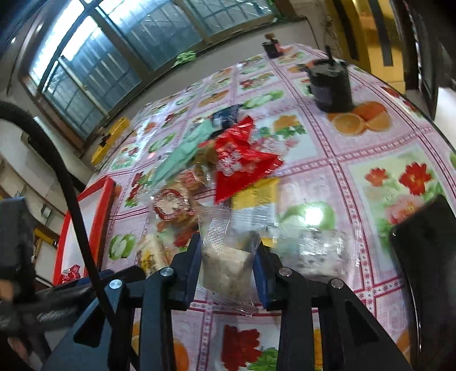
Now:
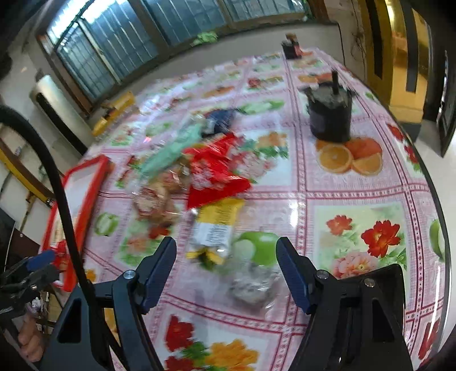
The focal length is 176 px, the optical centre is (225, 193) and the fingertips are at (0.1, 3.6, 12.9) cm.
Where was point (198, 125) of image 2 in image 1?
[205, 123]
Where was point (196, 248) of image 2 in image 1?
[241, 238]
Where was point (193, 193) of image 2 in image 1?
[222, 182]
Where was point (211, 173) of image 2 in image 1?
[239, 154]
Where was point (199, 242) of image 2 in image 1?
[243, 230]
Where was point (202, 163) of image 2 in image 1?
[229, 146]
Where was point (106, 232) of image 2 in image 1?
[122, 254]
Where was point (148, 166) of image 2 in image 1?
[160, 174]
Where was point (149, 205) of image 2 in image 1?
[173, 207]
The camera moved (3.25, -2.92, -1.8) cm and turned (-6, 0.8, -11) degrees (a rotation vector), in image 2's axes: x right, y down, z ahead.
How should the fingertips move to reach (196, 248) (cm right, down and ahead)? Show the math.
In image 1: (241, 238)
Lens distortion: small
Corrected for the turn = (241, 238) rotated by (6, -0.8, 11) degrees = (231, 221)
Parallax in x = 231 − 196 = 35 px
Pixels from centre = 231 − 225 = 6 px
Depth = (focal length × move right − pixels from centre × move ahead) / parallax = (176 × 3.25 − 6 × (-1.8)) / 35 = (572 − (-10.8)) / 35 = 582.8 / 35 = 16.7 cm
Right of the camera ≈ -2.9 cm
Down from the camera ≈ 5.5 cm
From the fingertips = (right, down, depth) − fingertips = (-2.9, 5.5, 16.7) − (0.1, 3.6, 12.9) = (-3.0, 1.9, 3.8) cm
Between the fingers? no
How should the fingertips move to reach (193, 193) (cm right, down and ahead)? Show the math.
In image 1: (222, 182)
Lens distortion: small
Corrected for the turn = (222, 182) rotated by (6, -0.8, 11) degrees = (223, 163)
Parallax in x = 223 − 193 = 30 px
Pixels from centre = 223 − 225 = -2 px
Depth = (focal length × move right − pixels from centre × move ahead) / parallax = (176 × 3.25 − (-2) × (-1.8)) / 30 = (572 − 3.6) / 30 = 568.4 / 30 = 18.9 cm
Right of the camera = (x − centre x) × depth / focal length = (193 − 225) × 18.9 / 176 = -3.4 cm
Down from the camera = (y − centre y) × depth / focal length = (193 − 193) × 18.9 / 176 = 0.0 cm
From the fingertips = (right, down, depth) − fingertips = (-3.4, 0.0, 18.9) − (0.1, 3.6, 12.9) = (-3.5, -3.6, 6.0) cm
Between the fingers? no
